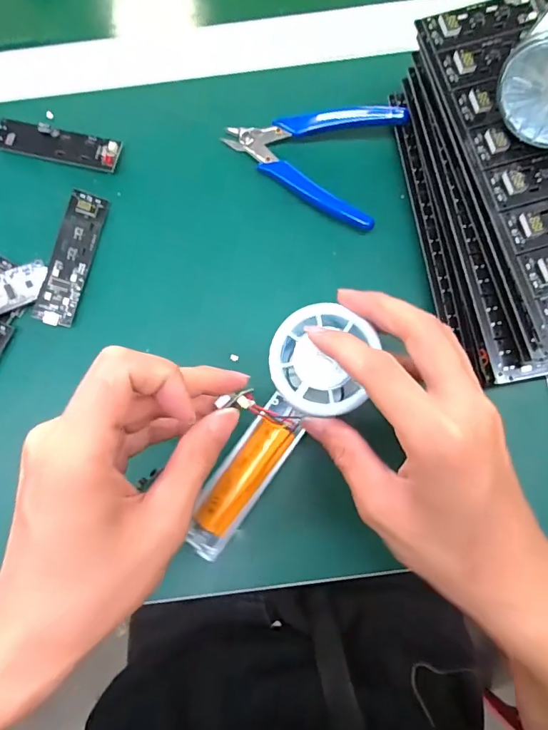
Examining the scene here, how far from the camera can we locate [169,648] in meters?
0.404

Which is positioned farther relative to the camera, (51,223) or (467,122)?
(51,223)

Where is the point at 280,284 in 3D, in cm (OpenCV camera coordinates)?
(0.5, -5.5, 30.9)

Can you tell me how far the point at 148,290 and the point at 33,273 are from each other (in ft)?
0.240

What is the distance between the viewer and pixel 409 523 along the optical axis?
7.60 inches

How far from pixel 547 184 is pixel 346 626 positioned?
1.153 ft

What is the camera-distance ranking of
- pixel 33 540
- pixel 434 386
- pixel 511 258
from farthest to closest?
pixel 511 258
pixel 434 386
pixel 33 540

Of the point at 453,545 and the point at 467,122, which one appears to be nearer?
the point at 453,545

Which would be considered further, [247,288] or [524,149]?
[247,288]

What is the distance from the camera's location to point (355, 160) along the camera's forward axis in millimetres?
310

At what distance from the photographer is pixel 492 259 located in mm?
248

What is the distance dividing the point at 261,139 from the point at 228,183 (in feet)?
0.121

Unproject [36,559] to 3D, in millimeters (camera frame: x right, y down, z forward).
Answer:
(-85, 70, 163)

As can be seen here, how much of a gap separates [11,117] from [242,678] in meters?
0.468

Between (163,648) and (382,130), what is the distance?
1.496 ft

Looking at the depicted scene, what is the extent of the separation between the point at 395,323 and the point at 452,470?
7.2cm

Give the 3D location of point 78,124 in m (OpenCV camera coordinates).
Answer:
(-0.140, -0.172, 0.324)

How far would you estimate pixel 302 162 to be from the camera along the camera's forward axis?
310mm

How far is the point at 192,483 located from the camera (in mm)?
196

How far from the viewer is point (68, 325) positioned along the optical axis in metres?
0.294

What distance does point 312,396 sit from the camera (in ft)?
0.760

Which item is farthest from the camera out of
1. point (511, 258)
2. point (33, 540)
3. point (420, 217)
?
point (420, 217)

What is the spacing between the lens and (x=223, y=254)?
311 millimetres
